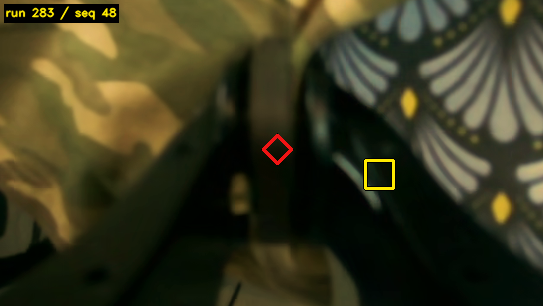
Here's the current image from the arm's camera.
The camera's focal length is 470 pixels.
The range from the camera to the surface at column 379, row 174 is 7.6 cm.
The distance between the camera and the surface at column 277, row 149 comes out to 9.2 cm.
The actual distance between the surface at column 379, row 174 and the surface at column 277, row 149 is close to 2.3 cm.
